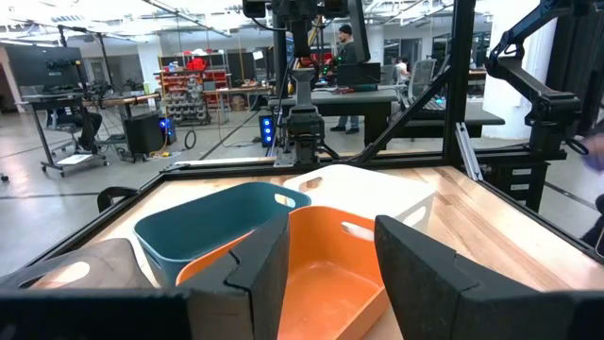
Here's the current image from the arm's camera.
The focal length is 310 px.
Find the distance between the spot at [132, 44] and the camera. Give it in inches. It's 164.9 in away.
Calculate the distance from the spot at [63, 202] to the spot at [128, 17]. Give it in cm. Roughly 289.8 cm.
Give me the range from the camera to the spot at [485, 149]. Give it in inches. The depth is 29.7 in.
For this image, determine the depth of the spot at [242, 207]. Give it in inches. 19.9 in.
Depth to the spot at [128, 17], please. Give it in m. Looks like 4.039 m.
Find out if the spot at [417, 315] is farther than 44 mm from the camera Yes.
